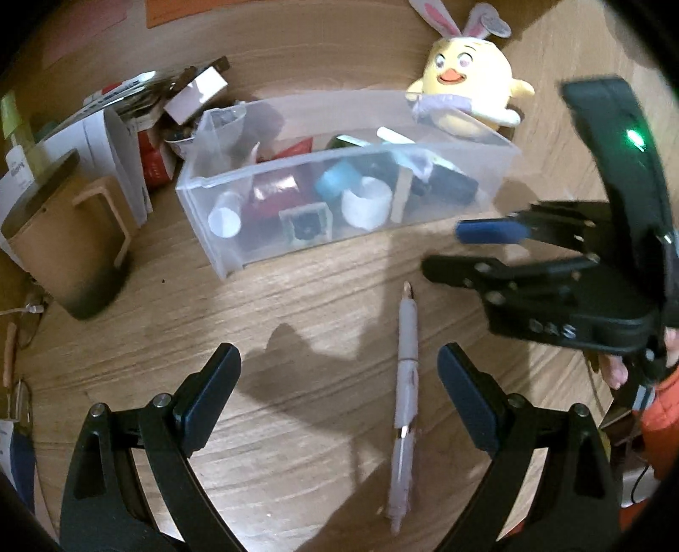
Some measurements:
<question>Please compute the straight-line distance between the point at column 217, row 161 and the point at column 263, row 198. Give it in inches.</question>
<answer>4.2 inches</answer>
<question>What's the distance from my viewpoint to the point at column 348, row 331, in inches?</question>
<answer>5.9 inches</answer>
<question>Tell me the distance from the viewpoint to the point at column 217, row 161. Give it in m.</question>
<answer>0.199 meters</answer>
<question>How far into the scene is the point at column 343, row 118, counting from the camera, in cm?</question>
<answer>25.8 centimeters</answer>
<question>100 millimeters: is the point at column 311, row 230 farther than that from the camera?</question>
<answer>Yes</answer>
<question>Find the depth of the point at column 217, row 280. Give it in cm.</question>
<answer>17.1 centimeters</answer>
